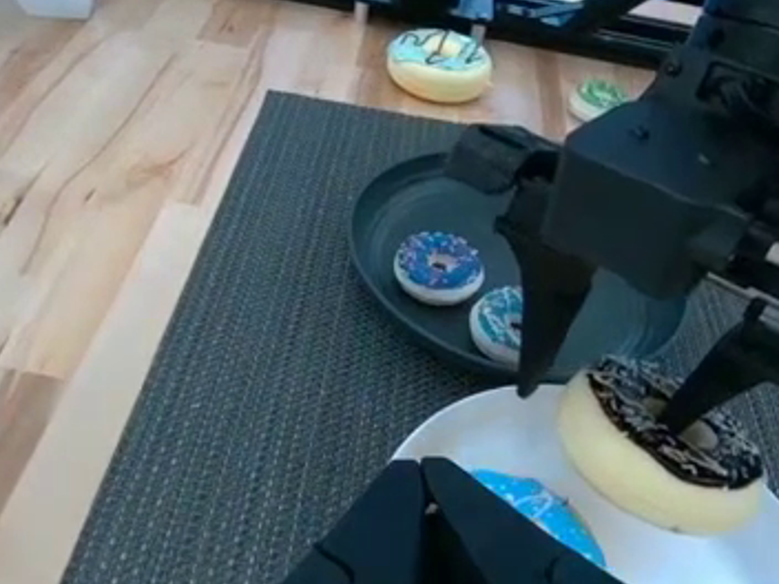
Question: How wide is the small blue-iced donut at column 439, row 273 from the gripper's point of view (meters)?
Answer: 0.050

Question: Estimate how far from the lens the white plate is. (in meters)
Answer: 0.303

